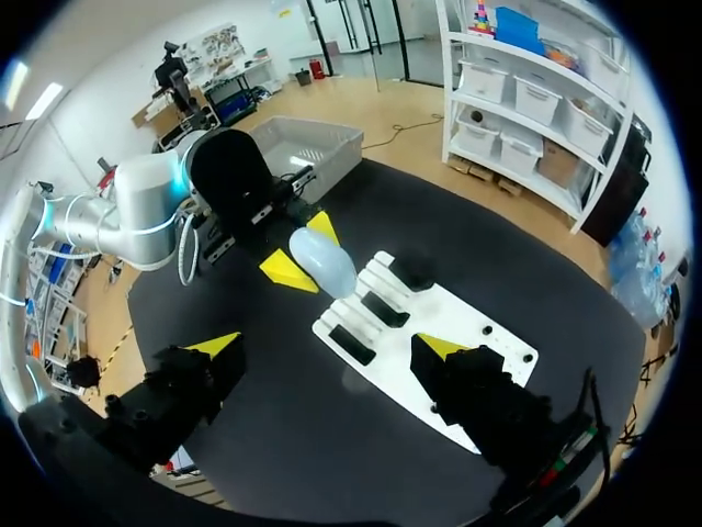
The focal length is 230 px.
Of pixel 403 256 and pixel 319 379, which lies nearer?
pixel 319 379

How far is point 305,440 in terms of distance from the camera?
229mm

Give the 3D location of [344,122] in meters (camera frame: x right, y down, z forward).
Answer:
(0.082, -1.381, 2.112)

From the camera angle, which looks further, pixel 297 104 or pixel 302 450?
pixel 297 104

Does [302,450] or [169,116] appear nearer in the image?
[302,450]

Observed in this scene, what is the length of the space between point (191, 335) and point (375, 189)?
17.49 inches

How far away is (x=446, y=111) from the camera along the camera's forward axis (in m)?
1.167

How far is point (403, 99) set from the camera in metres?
2.236

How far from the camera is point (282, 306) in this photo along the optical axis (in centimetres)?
34.1

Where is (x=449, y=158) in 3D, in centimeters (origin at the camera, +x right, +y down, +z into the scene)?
(84.1, -73.2, 148.6)

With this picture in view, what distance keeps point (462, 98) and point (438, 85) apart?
6.687 feet

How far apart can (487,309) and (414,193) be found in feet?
0.802

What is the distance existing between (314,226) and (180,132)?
305.0 cm

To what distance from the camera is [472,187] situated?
134.4 centimetres

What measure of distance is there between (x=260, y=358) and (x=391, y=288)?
0.703ft

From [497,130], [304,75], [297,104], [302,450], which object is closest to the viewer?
[302,450]

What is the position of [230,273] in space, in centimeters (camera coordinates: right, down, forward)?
(-19.4, 3.2, 39.4)

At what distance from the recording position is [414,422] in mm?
217

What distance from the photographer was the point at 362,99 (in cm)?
239.3

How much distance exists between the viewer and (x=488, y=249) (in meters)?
0.313

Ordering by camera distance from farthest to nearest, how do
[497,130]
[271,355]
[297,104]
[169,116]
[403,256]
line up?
[297,104] → [169,116] → [497,130] → [403,256] → [271,355]

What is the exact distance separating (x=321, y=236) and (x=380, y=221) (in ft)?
0.857

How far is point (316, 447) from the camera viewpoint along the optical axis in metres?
0.222
